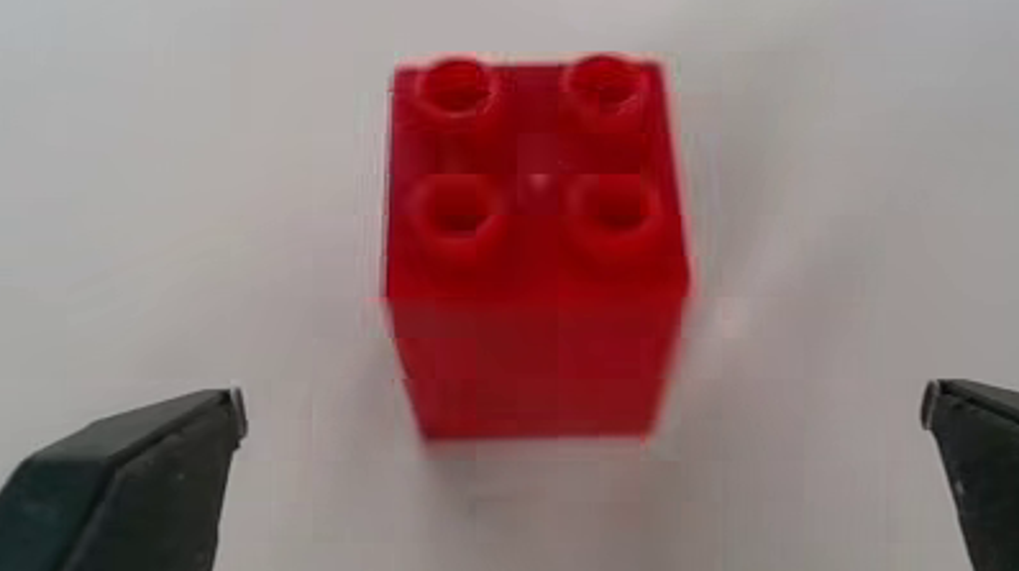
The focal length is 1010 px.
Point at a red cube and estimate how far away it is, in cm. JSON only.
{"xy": [536, 249], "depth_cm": 11.2}
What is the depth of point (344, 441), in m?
0.140
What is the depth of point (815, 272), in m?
0.151
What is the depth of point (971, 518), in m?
0.094
